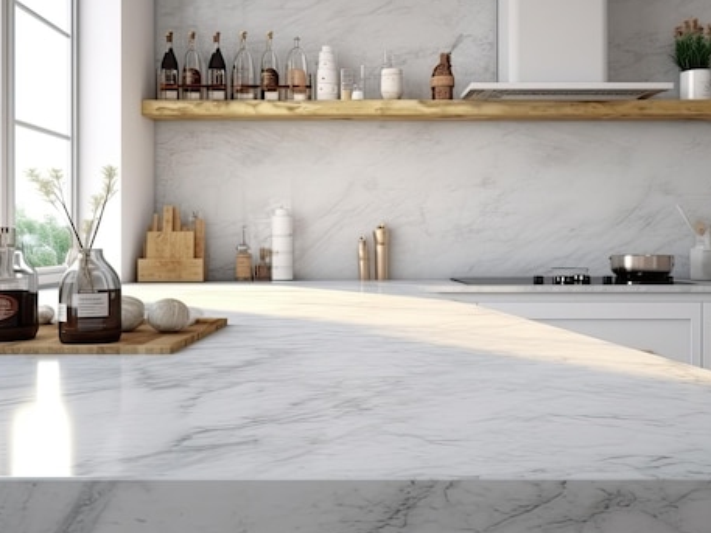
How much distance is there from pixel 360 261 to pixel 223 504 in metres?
3.33

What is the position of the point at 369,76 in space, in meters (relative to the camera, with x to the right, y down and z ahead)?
(0.06, -0.84, 4.10)

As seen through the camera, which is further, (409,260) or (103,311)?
(409,260)

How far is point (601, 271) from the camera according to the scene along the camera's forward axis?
4.08 metres

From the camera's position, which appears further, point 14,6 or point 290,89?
point 290,89

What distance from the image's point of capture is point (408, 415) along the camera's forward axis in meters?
0.95

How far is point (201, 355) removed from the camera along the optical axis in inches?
58.3

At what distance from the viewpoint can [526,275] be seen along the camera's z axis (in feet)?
13.4

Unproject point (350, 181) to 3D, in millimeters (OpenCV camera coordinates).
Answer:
(-20, -379, 4109)

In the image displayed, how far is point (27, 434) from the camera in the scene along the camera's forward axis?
2.87ft

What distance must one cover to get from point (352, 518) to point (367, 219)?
3414mm

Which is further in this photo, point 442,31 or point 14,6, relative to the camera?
point 442,31

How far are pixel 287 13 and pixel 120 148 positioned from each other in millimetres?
1011

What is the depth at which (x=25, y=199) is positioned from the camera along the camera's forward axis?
313 centimetres

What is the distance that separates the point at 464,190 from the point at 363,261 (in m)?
0.55

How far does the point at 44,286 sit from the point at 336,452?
9.12 feet

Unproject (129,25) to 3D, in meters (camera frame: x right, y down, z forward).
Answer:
(-0.92, -0.98, 3.78)

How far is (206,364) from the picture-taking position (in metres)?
1.37

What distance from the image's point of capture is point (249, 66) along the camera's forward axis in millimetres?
4004

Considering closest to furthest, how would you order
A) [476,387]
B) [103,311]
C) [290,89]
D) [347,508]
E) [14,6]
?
1. [347,508]
2. [476,387]
3. [103,311]
4. [14,6]
5. [290,89]

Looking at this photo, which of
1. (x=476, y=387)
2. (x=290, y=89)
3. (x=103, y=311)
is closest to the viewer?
(x=476, y=387)

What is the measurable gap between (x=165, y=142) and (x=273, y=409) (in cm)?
329

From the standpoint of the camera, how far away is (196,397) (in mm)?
1083
